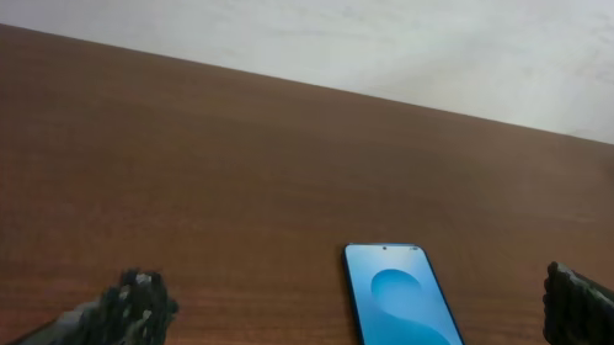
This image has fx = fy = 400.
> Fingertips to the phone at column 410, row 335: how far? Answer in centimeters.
21.0cm
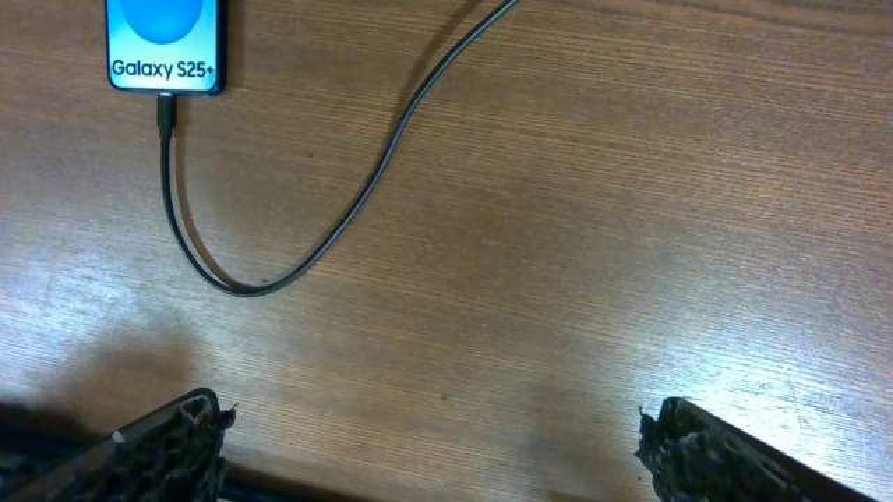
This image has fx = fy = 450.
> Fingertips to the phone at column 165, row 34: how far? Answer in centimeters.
28.8cm
